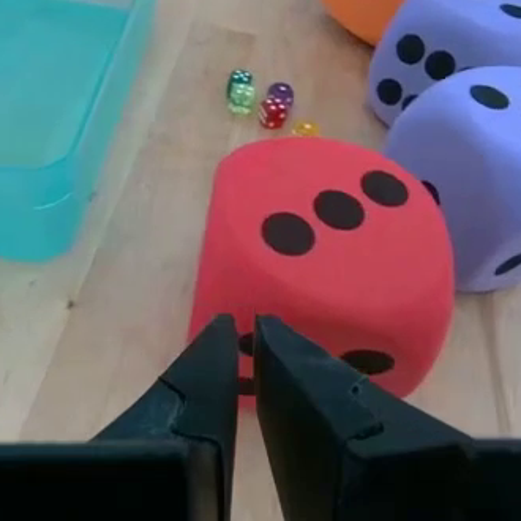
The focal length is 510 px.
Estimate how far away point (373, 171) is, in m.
0.183
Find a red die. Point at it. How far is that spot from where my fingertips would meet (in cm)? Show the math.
Where the fingertips would meet: at (244, 331), depth ≈ 11.0 cm
Red die: at (329, 261), depth ≈ 15.6 cm
Forward = object depth − fingertip depth = 15.6 − 11.0 = 4.6 cm
Right of the fingertips ≈ 3.0 cm
Down from the fingertips ≈ -1.3 cm
Distance = √(forward² + right² + down²) = √(4.6² + 3.0² + (-1.3)²) = 5.6 cm
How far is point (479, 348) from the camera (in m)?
0.237
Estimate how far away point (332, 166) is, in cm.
18.1
